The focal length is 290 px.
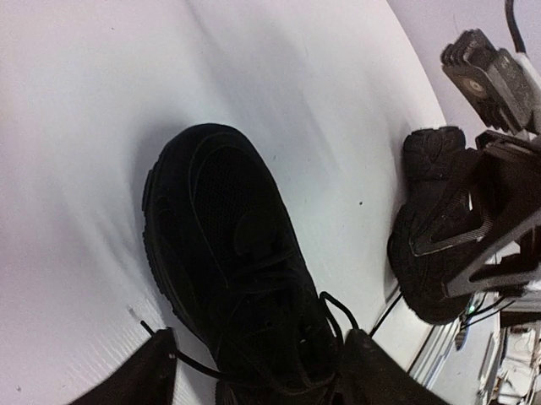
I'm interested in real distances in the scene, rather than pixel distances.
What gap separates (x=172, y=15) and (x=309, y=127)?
0.176m

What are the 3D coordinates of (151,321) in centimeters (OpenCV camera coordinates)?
(-7.9, 8.8, 18.0)

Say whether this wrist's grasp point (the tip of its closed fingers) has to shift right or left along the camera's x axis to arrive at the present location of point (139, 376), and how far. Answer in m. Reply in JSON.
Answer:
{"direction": "left", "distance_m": 0.033}

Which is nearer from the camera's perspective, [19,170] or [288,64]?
[19,170]

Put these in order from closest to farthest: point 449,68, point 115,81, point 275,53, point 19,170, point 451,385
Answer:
point 449,68 → point 19,170 → point 115,81 → point 275,53 → point 451,385

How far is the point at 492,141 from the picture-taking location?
0.462 ft

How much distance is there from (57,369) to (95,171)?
0.142 metres

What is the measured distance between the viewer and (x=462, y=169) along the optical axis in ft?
0.534

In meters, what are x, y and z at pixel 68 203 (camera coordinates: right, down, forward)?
(-0.129, 0.004, 0.161)

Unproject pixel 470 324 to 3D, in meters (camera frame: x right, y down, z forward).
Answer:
(0.455, 0.279, 0.476)

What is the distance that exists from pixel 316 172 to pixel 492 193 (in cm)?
16.9

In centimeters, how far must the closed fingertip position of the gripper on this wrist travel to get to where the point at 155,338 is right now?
3.8

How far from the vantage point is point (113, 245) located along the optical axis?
0.573 ft

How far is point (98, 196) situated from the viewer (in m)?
0.173

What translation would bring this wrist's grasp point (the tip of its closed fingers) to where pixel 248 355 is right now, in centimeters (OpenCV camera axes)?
(-0.9, 3.8, 5.2)

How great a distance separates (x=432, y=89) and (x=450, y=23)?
15.8 cm

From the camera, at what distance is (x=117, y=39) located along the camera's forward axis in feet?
0.620

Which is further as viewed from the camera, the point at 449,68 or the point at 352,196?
the point at 352,196

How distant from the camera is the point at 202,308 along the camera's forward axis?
15.5 centimetres

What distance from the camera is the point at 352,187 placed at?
12.28 inches

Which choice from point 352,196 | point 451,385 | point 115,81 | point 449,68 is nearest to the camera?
point 449,68

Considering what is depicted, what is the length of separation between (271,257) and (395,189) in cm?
27.5

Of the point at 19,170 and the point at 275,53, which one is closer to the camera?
the point at 19,170

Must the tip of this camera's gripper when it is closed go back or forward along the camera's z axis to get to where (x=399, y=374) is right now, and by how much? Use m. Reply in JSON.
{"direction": "back", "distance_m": 0.033}

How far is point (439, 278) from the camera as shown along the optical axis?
0.280 metres

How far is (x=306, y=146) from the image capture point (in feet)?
0.923
